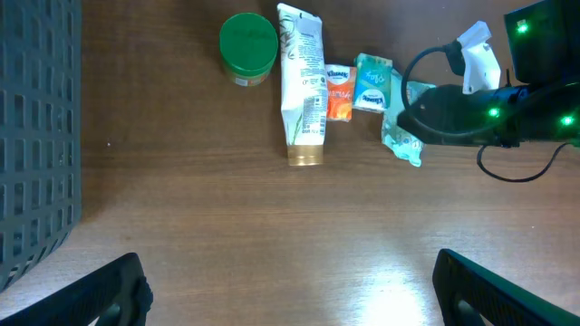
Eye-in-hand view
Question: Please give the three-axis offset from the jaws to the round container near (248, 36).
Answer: 0.047 m to the left, 0.056 m up and 0.286 m forward to reach the round container near (248, 36).

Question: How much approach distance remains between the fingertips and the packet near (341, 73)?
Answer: Estimated 0.349 m.

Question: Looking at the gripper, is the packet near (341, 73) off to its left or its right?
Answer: Right, judging by the image.

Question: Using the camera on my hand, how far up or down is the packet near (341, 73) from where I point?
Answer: You need 0.005 m up.

